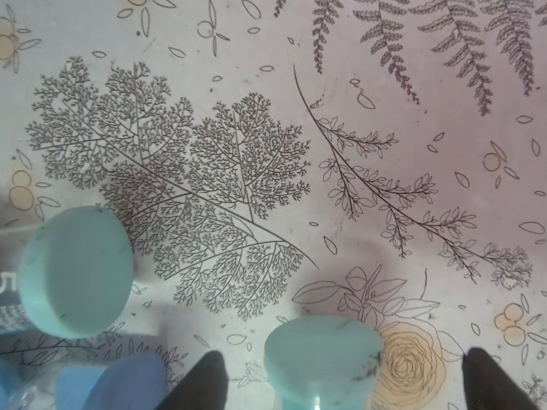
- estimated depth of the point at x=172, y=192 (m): 0.160
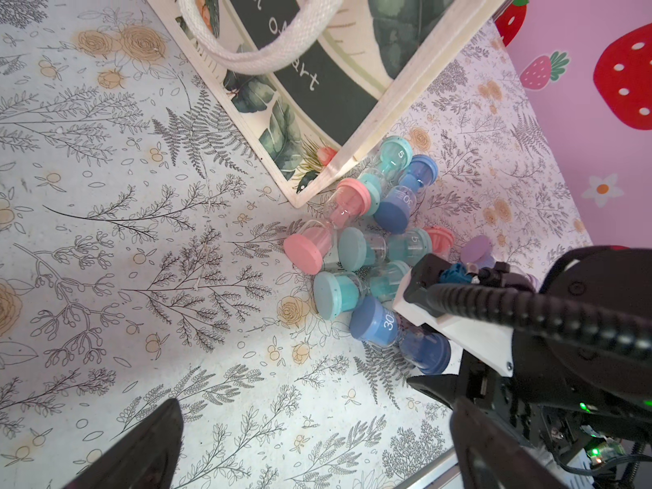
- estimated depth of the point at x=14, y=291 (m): 0.190
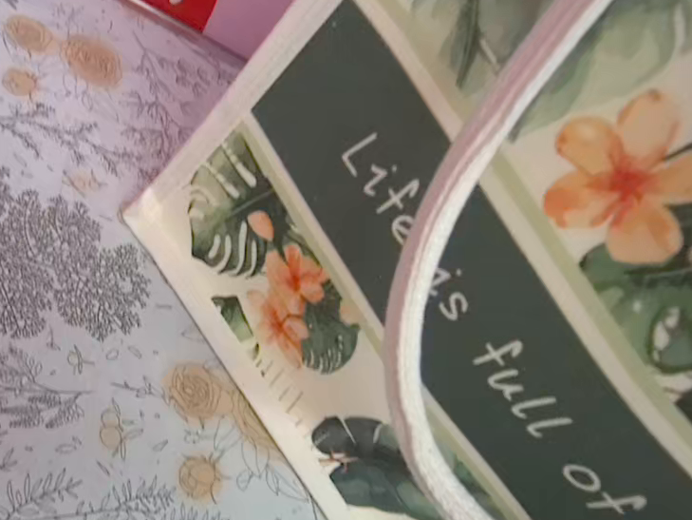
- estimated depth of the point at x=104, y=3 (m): 0.392
